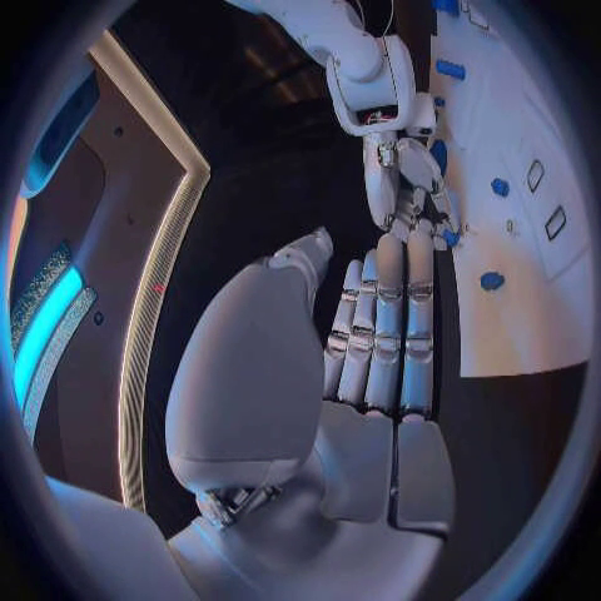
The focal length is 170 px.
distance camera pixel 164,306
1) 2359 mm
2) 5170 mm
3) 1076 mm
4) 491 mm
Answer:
3) 1076 mm
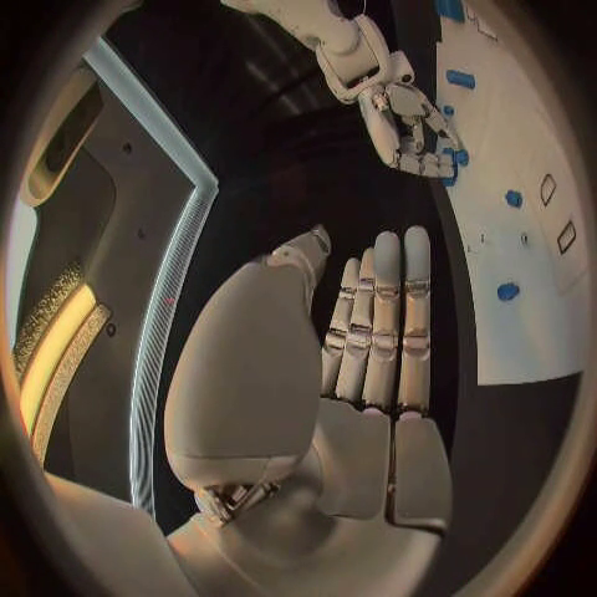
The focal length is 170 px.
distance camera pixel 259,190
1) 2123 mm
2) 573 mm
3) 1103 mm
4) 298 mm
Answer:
3) 1103 mm
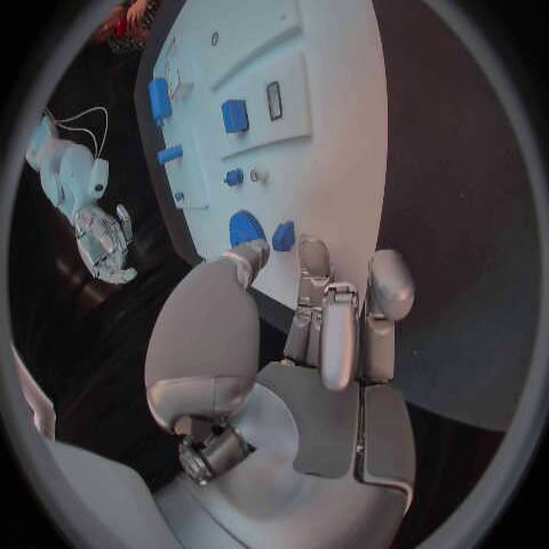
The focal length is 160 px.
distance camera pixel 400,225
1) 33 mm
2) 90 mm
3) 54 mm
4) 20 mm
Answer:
2) 90 mm
